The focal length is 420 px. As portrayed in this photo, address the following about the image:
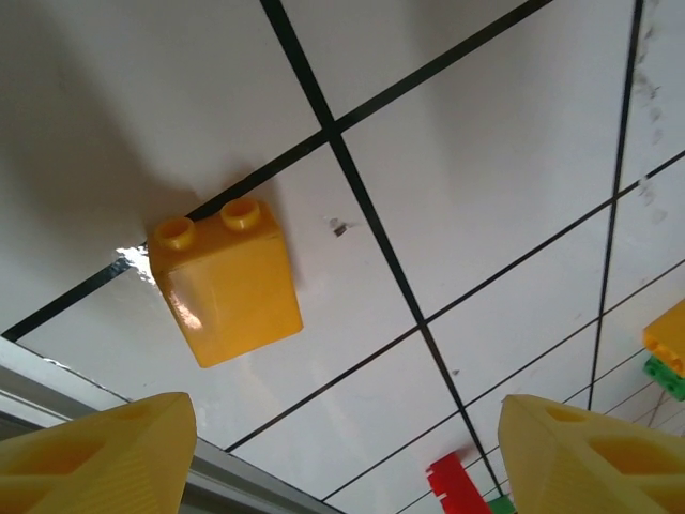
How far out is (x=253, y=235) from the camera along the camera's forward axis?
10.2 centimetres

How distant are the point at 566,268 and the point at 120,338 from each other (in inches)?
7.49

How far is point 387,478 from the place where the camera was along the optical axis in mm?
268

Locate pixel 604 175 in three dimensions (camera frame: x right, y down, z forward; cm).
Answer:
(10.6, -3.4, 16.9)

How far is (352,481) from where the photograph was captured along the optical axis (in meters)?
0.250

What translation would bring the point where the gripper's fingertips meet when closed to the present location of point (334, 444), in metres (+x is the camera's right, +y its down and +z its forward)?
(-0.004, 0.059, 0.118)

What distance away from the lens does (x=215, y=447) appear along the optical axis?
0.171 meters

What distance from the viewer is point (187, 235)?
3.91 inches

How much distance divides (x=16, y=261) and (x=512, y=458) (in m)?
0.118

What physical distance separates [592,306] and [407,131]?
0.603 feet

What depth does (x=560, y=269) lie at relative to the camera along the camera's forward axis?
199 millimetres

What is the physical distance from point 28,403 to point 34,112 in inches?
3.10

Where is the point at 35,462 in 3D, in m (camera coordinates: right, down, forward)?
(-0.049, 0.032, 0.067)

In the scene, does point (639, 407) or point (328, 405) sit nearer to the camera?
point (328, 405)

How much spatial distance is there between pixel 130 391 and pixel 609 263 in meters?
0.225

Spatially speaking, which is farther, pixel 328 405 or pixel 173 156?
pixel 328 405

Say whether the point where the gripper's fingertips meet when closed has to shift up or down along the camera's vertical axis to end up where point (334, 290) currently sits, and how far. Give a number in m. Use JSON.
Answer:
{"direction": "up", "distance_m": 0.023}

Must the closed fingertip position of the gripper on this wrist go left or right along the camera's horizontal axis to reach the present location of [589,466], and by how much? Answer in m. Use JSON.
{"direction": "right", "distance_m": 0.036}

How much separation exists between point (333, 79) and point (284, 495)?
0.664ft

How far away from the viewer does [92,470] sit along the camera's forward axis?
61mm

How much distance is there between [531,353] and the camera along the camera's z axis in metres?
0.243

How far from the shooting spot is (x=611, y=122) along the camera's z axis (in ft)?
0.496

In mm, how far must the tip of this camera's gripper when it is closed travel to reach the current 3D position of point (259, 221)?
50

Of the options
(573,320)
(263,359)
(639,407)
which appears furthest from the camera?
(639,407)

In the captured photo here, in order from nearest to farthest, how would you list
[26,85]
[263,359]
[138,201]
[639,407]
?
[26,85] → [138,201] → [263,359] → [639,407]

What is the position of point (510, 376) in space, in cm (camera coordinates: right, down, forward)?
(10.0, 6.9, 25.0)

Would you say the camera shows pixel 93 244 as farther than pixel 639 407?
No
